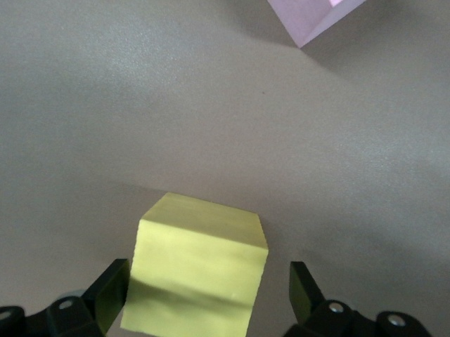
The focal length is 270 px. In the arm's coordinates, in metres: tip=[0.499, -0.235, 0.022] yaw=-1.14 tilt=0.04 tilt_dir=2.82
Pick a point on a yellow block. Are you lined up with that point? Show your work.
Yellow block: at (199, 260)
Spot straight below the gripper: (210, 274)
Offset right in the image ~ -0.001 m
Offset up in the image ~ 0.024 m
Image right, in the arm's axes = (cos(yaw), sin(yaw)) = (cos(-1.14), sin(-1.14)) = (0.418, -0.909)
Image up, in the arm's axes = (-sin(yaw), cos(yaw)) = (0.909, 0.418)
Move = offset right * image right + offset up * image up = -0.001 * (0.418, -0.909) + 0.024 * (0.909, 0.418) = (0.021, 0.011) m
Goal = tip + move = (0.499, -0.235) + (0.021, 0.011) = (0.520, -0.224) m
Distance to move = sqrt(0.021**2 + 0.011**2) = 0.024 m
Lined up (within 0.02 m)? 0.024 >= 0.02, so no
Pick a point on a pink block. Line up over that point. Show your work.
Pink block: at (305, 17)
Spot straight below the gripper: (210, 274)
Offset right in the image ~ 0.054 m
Offset up in the image ~ 0.142 m
Image right, in the arm's axes = (cos(yaw), sin(yaw)) = (cos(-1.14), sin(-1.14)) = (0.418, -0.909)
Image up, in the arm's axes = (-sin(yaw), cos(yaw)) = (0.909, 0.418)
Move = offset right * image right + offset up * image up = 0.054 * (0.418, -0.909) + 0.142 * (0.909, 0.418) = (0.152, 0.010) m
Goal = tip + move = (0.499, -0.235) + (0.152, 0.010) = (0.651, -0.225) m
Distance to move = sqrt(0.152**2 + 0.010**2) = 0.152 m
Already lined up (within 0.02 m)? 0.152 >= 0.02, so no
